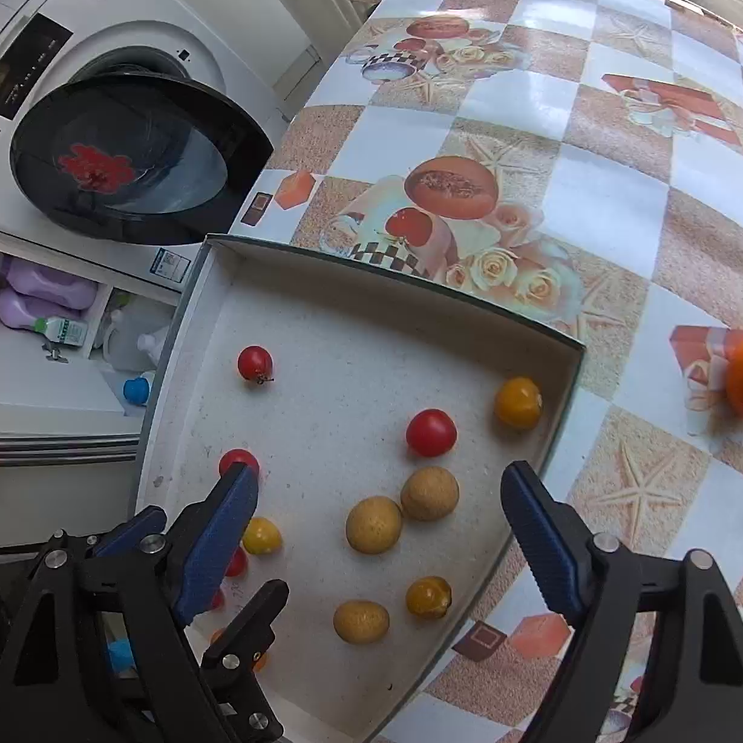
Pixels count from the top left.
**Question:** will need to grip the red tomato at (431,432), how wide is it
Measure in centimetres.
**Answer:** 2.3 cm

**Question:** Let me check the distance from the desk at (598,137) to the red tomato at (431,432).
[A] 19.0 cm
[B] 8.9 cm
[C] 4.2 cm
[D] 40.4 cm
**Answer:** A

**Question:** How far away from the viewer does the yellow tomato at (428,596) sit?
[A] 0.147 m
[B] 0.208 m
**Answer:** A

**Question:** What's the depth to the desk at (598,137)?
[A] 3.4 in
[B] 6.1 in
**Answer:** B

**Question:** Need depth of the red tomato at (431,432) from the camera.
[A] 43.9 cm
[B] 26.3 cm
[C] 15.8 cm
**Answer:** C

